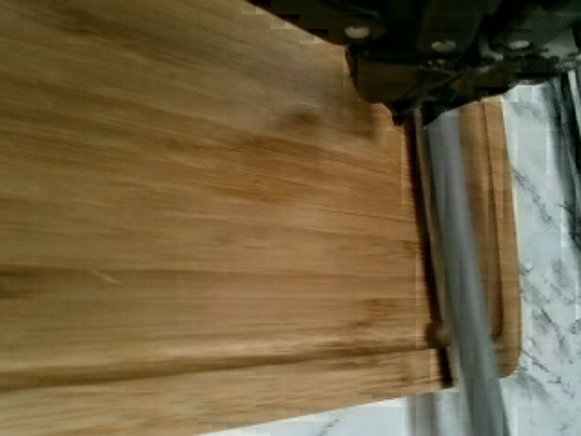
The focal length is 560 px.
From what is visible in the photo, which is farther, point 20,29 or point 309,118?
point 309,118

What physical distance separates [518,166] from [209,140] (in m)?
0.22

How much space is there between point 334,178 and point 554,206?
8.20 inches

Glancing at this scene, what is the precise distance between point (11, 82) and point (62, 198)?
0.093 feet

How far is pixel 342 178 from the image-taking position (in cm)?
19.2

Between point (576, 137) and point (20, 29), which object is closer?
point (20, 29)

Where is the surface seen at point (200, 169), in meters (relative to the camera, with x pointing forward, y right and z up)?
(0.157, -0.025, 0.013)

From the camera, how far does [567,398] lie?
298 mm

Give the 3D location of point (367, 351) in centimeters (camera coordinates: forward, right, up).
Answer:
(18.3, 2.5, -4.4)

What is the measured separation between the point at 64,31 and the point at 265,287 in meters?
0.09

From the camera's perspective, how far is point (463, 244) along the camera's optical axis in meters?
0.20

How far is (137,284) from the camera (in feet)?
0.46

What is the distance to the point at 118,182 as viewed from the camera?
0.14 m

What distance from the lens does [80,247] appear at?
133 mm

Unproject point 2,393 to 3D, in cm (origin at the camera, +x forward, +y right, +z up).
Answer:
(11.8, -5.9, -3.6)

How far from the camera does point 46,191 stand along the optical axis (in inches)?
5.13

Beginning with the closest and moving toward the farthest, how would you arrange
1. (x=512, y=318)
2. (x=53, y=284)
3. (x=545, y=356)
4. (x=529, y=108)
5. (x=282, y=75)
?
(x=53, y=284) → (x=282, y=75) → (x=512, y=318) → (x=545, y=356) → (x=529, y=108)

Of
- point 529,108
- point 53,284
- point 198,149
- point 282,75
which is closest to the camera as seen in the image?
point 53,284

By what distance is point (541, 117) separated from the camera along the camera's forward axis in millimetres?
353

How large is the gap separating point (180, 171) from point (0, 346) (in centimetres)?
6.0

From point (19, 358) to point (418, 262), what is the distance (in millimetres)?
137

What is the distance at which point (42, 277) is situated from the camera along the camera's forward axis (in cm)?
12.6

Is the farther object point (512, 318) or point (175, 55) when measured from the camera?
point (512, 318)
